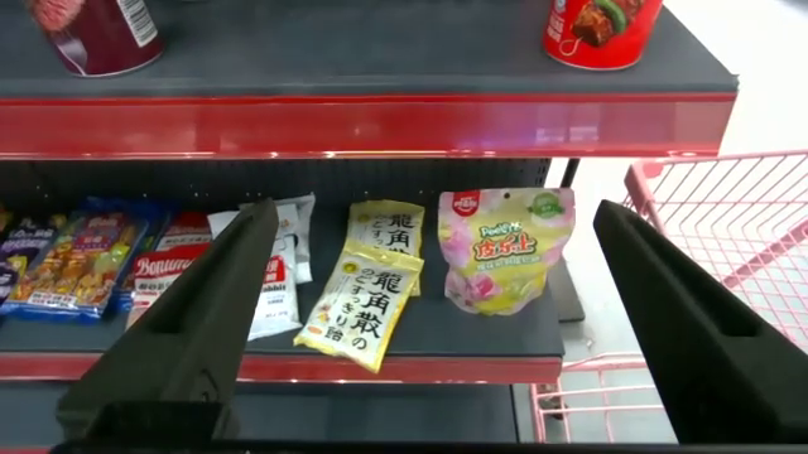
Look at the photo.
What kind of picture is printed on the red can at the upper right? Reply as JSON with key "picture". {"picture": "food"}
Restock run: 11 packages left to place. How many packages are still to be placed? 11 packages
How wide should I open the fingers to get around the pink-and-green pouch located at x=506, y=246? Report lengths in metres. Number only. 0.158
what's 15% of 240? 36
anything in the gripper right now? No, it's empty
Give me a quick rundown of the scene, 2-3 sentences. A dark store-style shelf with red front edges holds a row of colorful snack and candy packages, with the bottoms of two cans visible on the level above. A pink wire basket or cart stands to the right on a light floor. Two dark gripper fingers reach in from the left and right sides.
